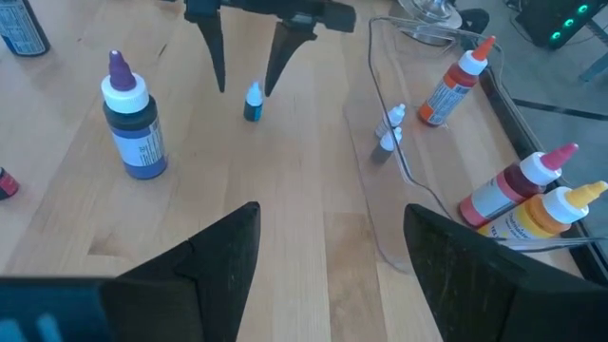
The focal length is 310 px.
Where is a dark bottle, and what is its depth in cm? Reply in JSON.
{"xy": [22, 32], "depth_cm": 29.3}
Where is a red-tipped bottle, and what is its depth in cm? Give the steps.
Location: (526, 176)
Endpoints: (461, 214), (574, 152)
Size in pixels = sqrt((574 - 461)^2 + (214 - 152)^2) = 129 px
Real size: about 11.1 cm
Distance from the camera = focal length * real size / size in pixels = 310 * 11.1 / 129 = 26.7 cm
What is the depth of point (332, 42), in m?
0.460
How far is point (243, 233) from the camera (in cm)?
8.2
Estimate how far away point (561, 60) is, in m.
2.729
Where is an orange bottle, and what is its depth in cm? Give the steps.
Location: (461, 77)
Endpoints: (448, 70), (470, 88)
Size in pixels = sqrt((470 - 448)^2 + (88 - 70)^2) = 28 px
Real size: about 3.2 cm
Distance from the camera = focal length * real size / size in pixels = 310 * 3.2 / 28 = 35.4 cm
